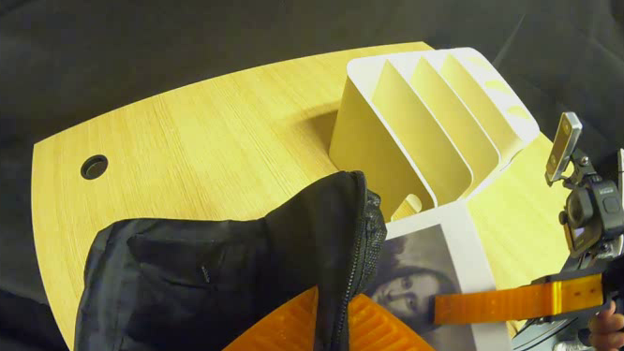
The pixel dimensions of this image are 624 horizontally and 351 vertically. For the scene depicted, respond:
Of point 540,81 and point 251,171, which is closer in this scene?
point 251,171

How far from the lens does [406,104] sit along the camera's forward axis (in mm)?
415

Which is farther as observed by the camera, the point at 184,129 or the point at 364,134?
the point at 184,129

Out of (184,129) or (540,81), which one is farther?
(540,81)

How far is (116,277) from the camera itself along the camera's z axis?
28.6 centimetres

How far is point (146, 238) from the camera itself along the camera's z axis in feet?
1.066

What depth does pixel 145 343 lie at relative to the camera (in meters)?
0.251

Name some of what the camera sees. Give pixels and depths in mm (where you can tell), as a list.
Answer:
- wooden table (199,135): 524 mm
- book (429,274)
- black schoolbag (181,293): 303 mm
- white slotted bookshelf (434,115)

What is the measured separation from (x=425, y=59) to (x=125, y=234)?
543 millimetres

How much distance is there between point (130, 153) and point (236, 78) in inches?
11.91

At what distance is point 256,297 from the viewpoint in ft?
1.008

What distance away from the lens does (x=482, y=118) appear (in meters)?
0.484

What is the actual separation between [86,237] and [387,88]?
0.552 m

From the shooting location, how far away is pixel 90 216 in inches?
15.65

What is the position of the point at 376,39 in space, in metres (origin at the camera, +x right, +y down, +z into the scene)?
(0.170, -0.421, 0.727)

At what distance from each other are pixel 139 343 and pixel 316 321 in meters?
0.290

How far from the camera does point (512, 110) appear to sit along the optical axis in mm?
476

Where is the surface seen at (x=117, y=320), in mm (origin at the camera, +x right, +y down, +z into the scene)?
(-230, 190, 256)
